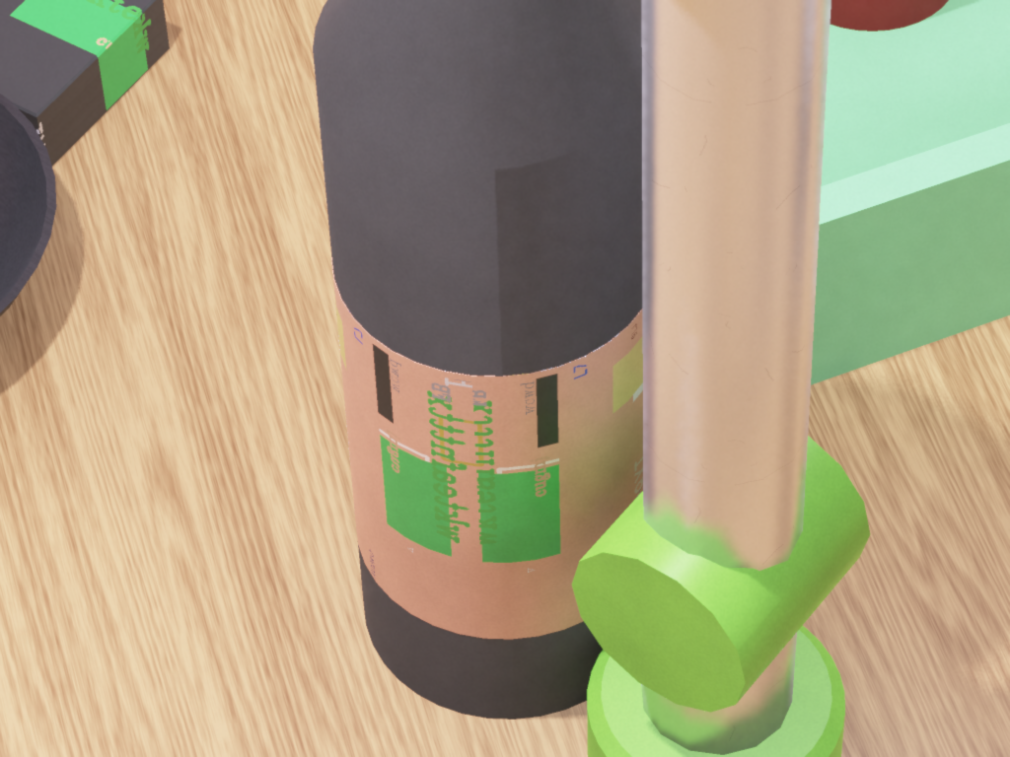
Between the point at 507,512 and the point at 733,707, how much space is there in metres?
0.08

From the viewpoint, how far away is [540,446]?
2.991 feet

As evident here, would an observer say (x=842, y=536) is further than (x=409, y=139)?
Yes

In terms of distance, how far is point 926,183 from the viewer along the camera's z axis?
1.04m

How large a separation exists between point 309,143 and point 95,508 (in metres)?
0.17

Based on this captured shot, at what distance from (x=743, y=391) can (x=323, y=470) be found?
0.26 metres

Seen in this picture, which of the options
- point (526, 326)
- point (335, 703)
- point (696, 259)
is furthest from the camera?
point (335, 703)

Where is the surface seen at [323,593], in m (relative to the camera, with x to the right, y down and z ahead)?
(-0.055, 0.065, 1.037)

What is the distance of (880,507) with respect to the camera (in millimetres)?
1054

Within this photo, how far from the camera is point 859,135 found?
115.3 centimetres

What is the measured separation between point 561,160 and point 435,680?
0.729ft

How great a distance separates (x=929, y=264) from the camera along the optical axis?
3.498ft

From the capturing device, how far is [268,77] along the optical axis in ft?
3.88

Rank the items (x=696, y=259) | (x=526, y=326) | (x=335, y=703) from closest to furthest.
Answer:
(x=696, y=259)
(x=526, y=326)
(x=335, y=703)

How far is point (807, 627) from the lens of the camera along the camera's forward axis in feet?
3.36

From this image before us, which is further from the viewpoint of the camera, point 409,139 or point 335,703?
point 335,703

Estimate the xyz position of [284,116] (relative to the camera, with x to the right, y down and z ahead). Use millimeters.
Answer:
(-75, -89, 1169)

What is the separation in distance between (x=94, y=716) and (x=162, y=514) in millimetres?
77

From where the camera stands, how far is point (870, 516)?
3.450ft

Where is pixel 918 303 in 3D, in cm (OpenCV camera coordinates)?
(13.0, -2.4, 107.8)

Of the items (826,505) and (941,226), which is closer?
(826,505)

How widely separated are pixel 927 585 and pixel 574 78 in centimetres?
27.1

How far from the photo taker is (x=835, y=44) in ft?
3.88
